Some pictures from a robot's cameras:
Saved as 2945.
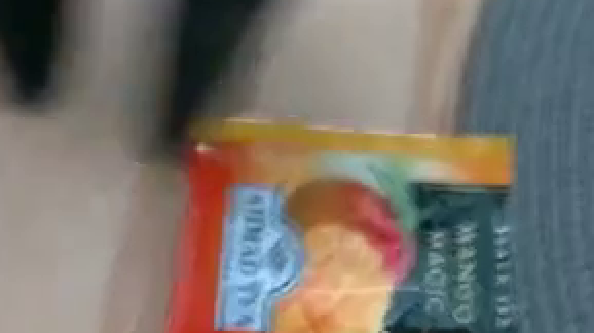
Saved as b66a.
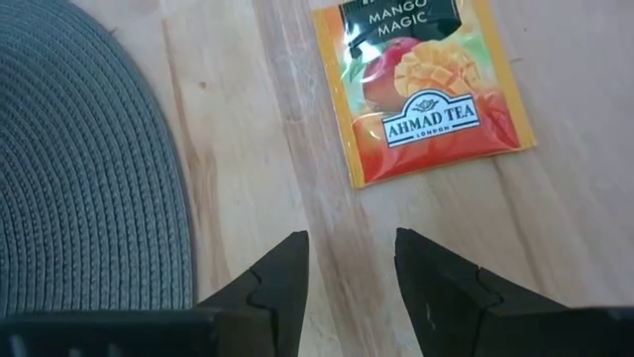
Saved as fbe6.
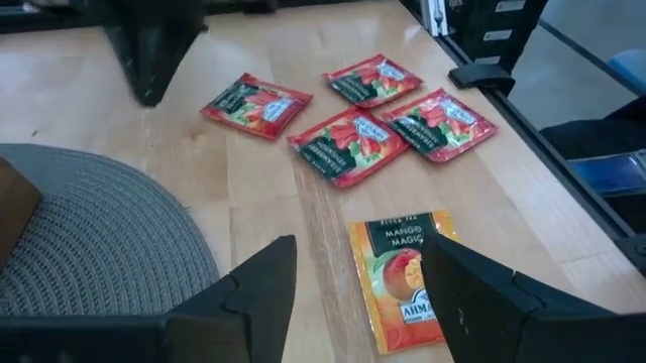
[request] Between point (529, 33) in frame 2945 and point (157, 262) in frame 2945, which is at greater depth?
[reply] point (529, 33) in frame 2945
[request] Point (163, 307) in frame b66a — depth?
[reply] 13.3 centimeters
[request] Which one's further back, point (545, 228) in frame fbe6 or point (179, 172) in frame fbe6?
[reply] point (179, 172) in frame fbe6
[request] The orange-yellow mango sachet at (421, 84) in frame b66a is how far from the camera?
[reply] 11.8 centimeters
